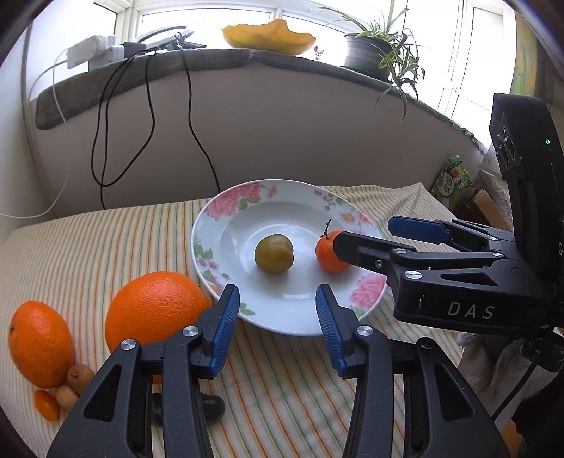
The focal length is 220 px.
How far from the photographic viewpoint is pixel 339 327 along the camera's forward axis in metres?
0.078

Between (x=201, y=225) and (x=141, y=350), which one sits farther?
(x=201, y=225)

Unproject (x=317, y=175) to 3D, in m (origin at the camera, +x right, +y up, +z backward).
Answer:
(0.089, 0.135, -0.478)

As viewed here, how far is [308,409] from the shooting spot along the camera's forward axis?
0.110 m

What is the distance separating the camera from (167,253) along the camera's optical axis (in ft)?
0.621

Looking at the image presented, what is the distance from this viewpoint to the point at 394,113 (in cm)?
41.1

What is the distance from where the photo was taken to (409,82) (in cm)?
25.2

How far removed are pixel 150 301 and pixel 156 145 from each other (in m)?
0.318

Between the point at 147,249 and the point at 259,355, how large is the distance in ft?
0.479

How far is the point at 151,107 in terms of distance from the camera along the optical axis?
0.773 ft

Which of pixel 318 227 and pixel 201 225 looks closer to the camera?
pixel 201 225

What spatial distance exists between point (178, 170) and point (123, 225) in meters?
0.191

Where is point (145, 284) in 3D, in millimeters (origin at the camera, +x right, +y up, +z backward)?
(-75, -28, -104)

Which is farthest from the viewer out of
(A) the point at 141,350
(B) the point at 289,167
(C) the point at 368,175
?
(C) the point at 368,175

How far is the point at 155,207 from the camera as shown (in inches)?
9.15

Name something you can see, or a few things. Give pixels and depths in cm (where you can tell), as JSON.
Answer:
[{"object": "kumquat", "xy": [46, 404]}, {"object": "small stemmed mandarin", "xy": [329, 252]}, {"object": "greenish-brown plum", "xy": [274, 253], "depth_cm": 17.2}, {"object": "plant", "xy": [381, 53]}, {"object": "white floral plate", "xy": [225, 229], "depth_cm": 19.8}]

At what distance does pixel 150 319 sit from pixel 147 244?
12.7cm

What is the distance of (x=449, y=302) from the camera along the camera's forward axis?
0.195ft
